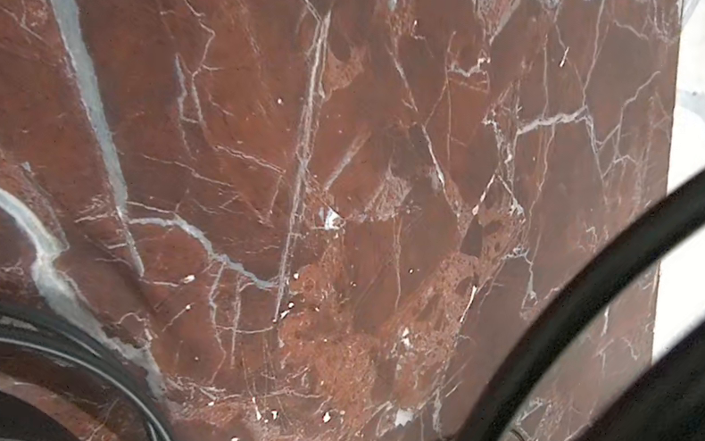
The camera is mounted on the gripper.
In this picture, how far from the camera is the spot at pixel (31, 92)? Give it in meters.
It's roughly 0.225 meters from the lens.

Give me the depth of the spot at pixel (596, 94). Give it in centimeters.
About 45.2 centimeters.

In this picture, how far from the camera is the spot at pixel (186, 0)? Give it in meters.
0.248 meters, roughly.

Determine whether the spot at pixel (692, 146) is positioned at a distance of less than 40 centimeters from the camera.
no

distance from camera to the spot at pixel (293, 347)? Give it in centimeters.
Looks like 33.6 centimeters.

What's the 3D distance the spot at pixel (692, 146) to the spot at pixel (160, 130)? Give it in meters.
That's roughly 0.548 meters.

